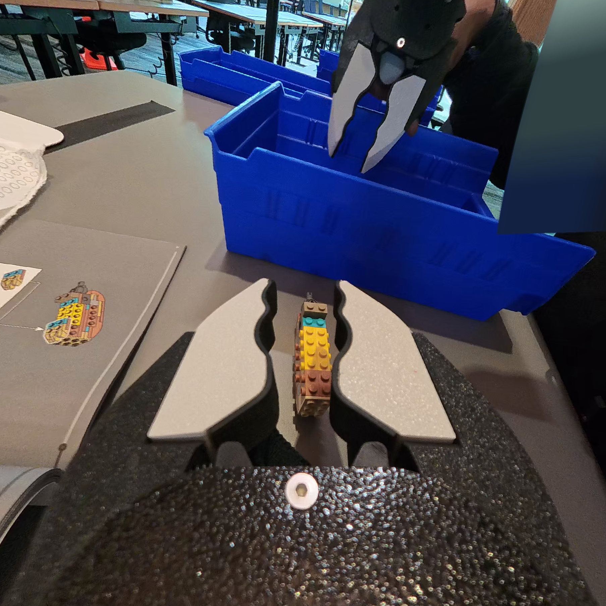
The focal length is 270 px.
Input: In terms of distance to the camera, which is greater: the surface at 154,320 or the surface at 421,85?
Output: I'd go with the surface at 421,85.
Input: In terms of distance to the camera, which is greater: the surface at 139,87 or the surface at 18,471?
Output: I'd go with the surface at 139,87.
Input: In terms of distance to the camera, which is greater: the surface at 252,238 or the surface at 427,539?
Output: I'd go with the surface at 252,238.
